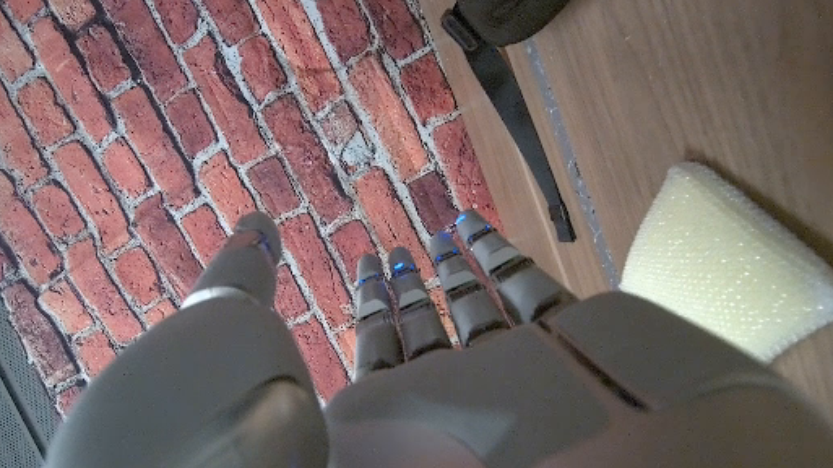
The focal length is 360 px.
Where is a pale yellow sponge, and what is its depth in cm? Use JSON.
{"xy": [721, 267], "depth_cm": 15.5}
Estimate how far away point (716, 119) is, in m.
0.152
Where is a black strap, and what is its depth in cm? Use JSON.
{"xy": [491, 69], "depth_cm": 31.8}
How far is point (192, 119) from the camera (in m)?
0.569
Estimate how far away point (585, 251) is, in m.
0.318
